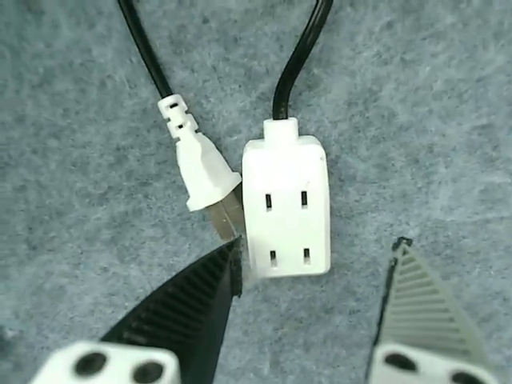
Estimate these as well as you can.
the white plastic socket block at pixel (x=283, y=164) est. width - 2.9 centimeters
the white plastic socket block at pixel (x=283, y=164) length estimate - 5.5 centimeters
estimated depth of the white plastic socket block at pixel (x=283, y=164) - 11.7 centimeters
